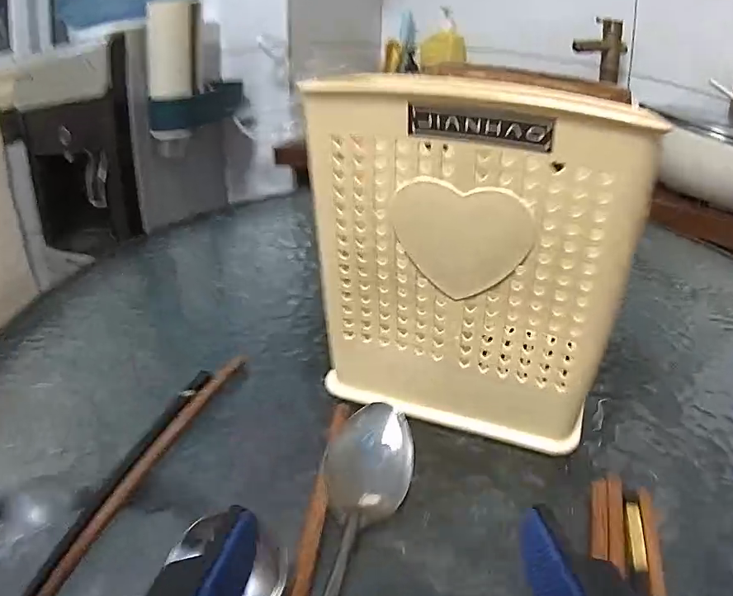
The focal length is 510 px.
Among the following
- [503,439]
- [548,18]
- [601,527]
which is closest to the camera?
[601,527]

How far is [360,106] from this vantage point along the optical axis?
7.42 inches

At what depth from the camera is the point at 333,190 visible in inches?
8.31

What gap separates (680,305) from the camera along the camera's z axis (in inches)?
14.43

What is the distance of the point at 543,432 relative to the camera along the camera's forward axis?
0.225 metres

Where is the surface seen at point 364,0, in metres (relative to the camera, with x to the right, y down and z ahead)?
(-0.011, -0.699, 1.041)

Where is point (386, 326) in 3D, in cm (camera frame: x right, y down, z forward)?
(0.9, 1.3, 23.8)

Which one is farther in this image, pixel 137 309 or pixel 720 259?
pixel 720 259

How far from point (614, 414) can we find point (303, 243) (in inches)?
11.96

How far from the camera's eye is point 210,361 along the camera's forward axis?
0.298m

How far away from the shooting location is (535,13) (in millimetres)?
985

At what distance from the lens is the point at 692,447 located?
0.223 metres

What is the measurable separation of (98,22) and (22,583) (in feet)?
3.065

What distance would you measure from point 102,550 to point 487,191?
0.698ft

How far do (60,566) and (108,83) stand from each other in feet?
2.479

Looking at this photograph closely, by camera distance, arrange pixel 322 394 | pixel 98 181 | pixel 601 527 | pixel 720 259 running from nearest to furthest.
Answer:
pixel 601 527 < pixel 322 394 < pixel 720 259 < pixel 98 181

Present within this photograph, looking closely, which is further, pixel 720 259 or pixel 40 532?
pixel 720 259

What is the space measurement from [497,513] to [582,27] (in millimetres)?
1120

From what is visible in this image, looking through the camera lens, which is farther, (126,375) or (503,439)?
(126,375)

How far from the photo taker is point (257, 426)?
24.6cm

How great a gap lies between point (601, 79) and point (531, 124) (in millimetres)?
963

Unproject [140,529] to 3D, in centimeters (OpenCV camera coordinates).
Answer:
(-9.9, 9.5, 18.6)

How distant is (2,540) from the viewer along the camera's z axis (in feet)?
0.567
